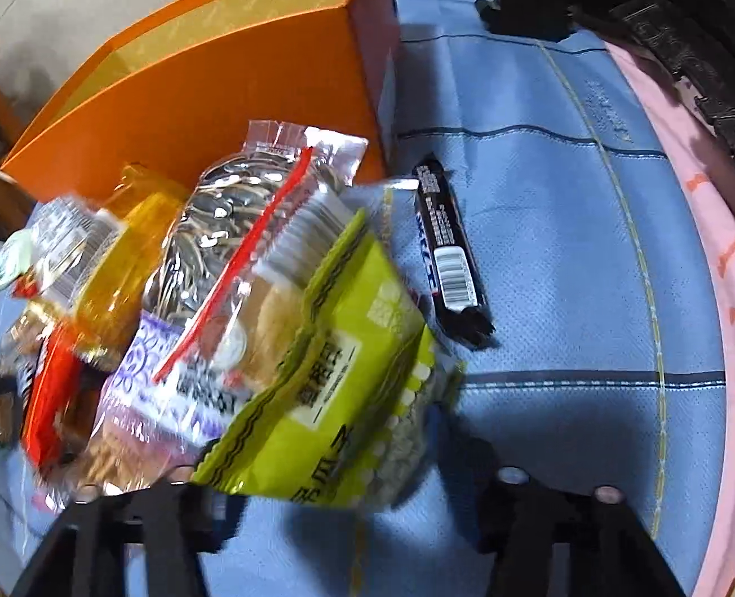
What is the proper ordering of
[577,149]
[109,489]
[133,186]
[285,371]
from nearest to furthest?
1. [285,371]
2. [109,489]
3. [133,186]
4. [577,149]

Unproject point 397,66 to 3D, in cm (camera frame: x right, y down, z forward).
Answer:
(2.7, -19.2, 24.1)

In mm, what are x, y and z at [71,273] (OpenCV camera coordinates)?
(-126, -13, 108)

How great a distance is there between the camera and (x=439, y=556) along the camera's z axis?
120 mm

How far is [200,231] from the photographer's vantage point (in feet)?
0.42

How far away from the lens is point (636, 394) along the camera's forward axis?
131 mm

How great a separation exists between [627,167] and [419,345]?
21.5 cm

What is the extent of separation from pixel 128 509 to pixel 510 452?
0.476 ft

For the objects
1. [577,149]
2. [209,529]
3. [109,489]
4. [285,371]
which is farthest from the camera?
[577,149]

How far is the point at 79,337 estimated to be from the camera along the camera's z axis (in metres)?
0.11

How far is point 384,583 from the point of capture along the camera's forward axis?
0.386 feet

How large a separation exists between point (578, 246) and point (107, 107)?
0.28 metres

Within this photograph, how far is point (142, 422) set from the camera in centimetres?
11.1

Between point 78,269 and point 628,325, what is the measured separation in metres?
0.26

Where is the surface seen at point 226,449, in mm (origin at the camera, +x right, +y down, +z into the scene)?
(-35, 37, 75)

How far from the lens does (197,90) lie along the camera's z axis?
0.432 feet

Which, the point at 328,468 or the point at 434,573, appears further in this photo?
the point at 434,573

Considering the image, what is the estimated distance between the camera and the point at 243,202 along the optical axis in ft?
0.42

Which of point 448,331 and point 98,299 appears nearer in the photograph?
point 98,299

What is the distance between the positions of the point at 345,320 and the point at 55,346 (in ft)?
0.51

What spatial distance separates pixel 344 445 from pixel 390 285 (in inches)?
1.97

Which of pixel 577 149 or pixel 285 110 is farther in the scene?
pixel 577 149

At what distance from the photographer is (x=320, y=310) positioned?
0.317 ft
